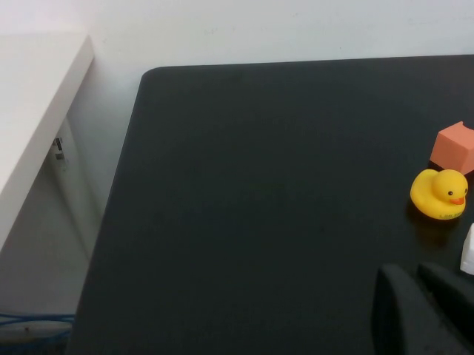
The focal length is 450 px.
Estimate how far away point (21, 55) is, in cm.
60.9
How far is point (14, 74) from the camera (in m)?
0.571
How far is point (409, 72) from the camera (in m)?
0.641
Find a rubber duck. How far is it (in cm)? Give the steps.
Pixel: (439, 194)
Endpoints: (439, 172), (439, 218)
Span in the image = 218 - 172 = 46 px
Real span ≈ 4.2 cm
Depth = focal length × real span / span in the image = 450 × 4.2 / 46 = 41.1 cm
